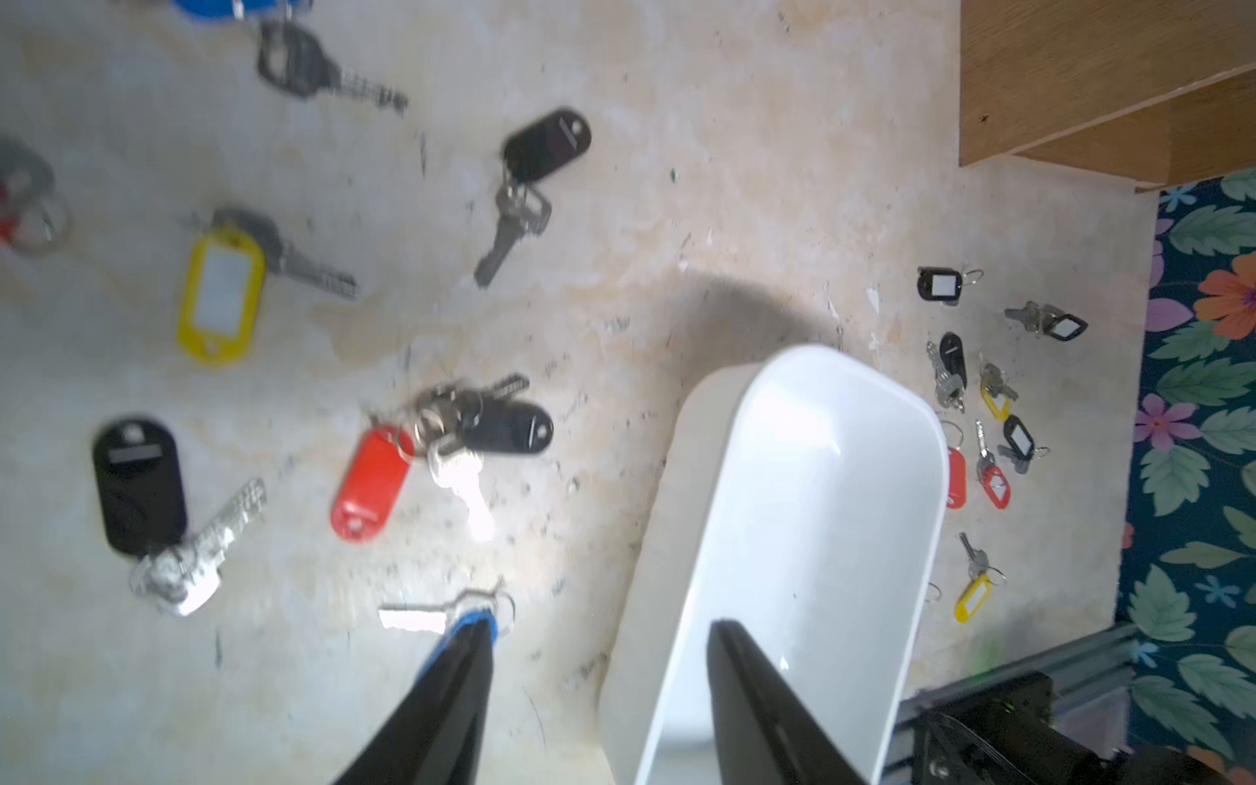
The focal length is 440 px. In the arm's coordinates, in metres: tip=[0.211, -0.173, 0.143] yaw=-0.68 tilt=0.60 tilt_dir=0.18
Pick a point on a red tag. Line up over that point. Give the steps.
Red tag: at (377, 472)
Spot straight below the gripper: (503, 496)
Gap right in the picture ≈ -0.054 m
Gap up in the picture ≈ 0.016 m
Picture right, in the arm's axes = (cos(yaw), sin(yaw)) = (cos(-0.68), sin(-0.68)) = (0.778, -0.629)
Picture up, in the arm's axes = (-sin(yaw), cos(yaw)) = (0.629, 0.778)
Move = gap right × picture right + gap up × picture up = -0.054 × (0.778, -0.629) + 0.016 × (0.629, 0.778) = (-0.032, 0.046) m
Goal = tip + move = (0.211, -0.173) + (-0.032, 0.046) = (0.179, -0.127) m
Length of the move = √((-0.032)² + 0.046²) = 0.056 m
Lined up before moving (within 0.02 m)? 0.056 ≥ 0.02, so no
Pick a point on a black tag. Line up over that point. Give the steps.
Black tag: at (551, 142)
Spot straight below the gripper: (503, 496)
Gap right in the picture ≈ 0.024 m
Gap up in the picture ≈ 0.162 m
Picture right, in the arm's axes = (cos(yaw), sin(yaw)) = (cos(-0.68), sin(-0.68)) = (0.778, -0.629)
Picture up, in the arm's axes = (-sin(yaw), cos(yaw)) = (0.629, 0.778)
Move = gap right × picture right + gap up × picture up = 0.024 × (0.778, -0.629) + 0.162 × (0.629, 0.778) = (0.121, 0.111) m
Goal = tip + move = (0.211, -0.173) + (0.121, 0.111) = (0.332, -0.062) m
Length of the move = √(0.121² + 0.111²) = 0.164 m
Lined up before moving (within 0.02 m)? 0.164 ≥ 0.02, so no
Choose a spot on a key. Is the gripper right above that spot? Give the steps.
Key: at (290, 263)
Spot straight below the gripper: (503, 496)
Gap right in the picture ≈ -0.084 m
Gap up in the picture ≈ 0.097 m
Picture right, in the arm's axes = (cos(yaw), sin(yaw)) = (cos(-0.68), sin(-0.68)) = (0.778, -0.629)
Picture up, in the arm's axes = (-sin(yaw), cos(yaw)) = (0.629, 0.778)
Move = gap right × picture right + gap up × picture up = -0.084 × (0.778, -0.629) + 0.097 × (0.629, 0.778) = (-0.004, 0.128) m
Goal = tip + move = (0.211, -0.173) + (-0.004, 0.128) = (0.207, -0.045) m
Length of the move = √((-0.004)² + 0.128²) = 0.128 m
Lined up (within 0.02 m)? 0.128 ≥ 0.02, so no
